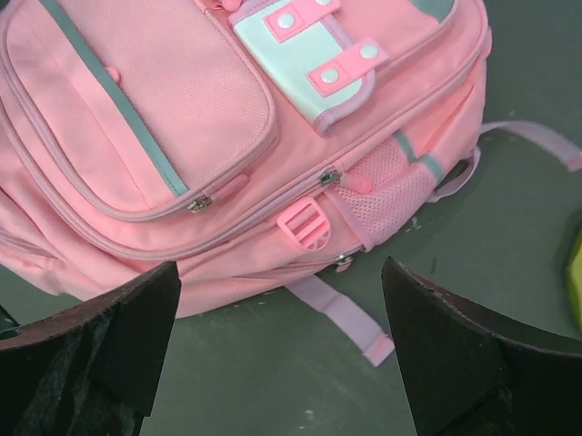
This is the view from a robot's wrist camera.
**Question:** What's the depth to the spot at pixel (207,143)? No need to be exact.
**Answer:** 24 cm

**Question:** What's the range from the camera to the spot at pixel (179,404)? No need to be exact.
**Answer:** 30 cm

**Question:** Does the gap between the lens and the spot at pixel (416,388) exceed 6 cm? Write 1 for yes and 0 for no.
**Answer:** 1

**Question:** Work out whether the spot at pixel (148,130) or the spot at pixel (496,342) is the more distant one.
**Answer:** The spot at pixel (148,130)

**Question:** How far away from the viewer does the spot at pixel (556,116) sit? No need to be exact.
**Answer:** 38 cm

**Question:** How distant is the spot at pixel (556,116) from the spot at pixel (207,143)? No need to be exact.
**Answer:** 37 cm

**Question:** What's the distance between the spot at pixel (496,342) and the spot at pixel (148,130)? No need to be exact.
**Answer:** 25 cm

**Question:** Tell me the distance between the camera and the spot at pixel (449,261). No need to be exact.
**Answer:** 34 cm

